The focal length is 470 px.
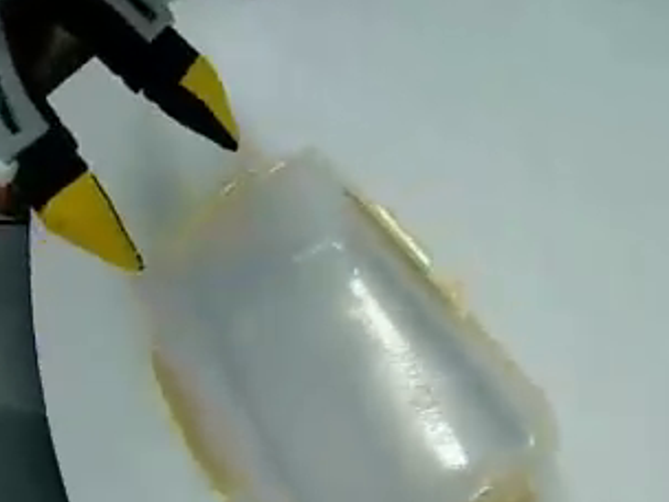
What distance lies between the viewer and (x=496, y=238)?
0.786 feet

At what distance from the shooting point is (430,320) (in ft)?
0.749

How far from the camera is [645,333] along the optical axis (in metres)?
0.190

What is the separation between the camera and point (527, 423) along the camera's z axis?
0.189 m

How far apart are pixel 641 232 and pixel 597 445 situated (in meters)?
0.123

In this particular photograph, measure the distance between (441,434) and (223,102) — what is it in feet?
0.609

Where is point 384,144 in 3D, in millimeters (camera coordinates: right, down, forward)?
(30, -70, 295)

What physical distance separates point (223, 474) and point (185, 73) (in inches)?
7.66

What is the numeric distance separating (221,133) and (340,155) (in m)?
0.105

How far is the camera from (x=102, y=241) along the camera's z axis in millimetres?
164

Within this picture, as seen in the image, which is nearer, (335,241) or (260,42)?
(335,241)

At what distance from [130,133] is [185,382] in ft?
0.838

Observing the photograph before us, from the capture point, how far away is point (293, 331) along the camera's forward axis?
0.812ft

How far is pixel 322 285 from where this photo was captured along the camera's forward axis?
256 mm

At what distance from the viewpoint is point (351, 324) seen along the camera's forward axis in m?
0.239

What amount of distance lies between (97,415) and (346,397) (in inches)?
6.72

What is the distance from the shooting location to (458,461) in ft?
0.624

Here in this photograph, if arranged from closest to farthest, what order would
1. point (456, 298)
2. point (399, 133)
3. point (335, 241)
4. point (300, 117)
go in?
point (456, 298)
point (335, 241)
point (399, 133)
point (300, 117)

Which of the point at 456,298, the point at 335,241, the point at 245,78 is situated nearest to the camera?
the point at 456,298

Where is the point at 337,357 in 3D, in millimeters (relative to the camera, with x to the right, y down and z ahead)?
(1, 54, 233)

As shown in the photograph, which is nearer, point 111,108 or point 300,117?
point 300,117

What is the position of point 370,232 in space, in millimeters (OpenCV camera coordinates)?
(20, -11, 264)

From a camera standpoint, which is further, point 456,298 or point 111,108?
point 111,108
